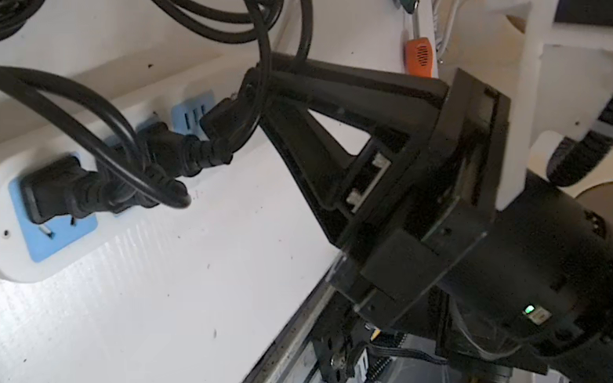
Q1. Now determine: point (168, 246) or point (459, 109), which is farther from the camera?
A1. Point (168, 246).

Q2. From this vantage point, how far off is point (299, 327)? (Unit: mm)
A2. 425 millimetres.

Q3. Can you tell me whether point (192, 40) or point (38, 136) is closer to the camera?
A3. Point (38, 136).

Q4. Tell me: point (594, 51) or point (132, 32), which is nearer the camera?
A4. Point (594, 51).

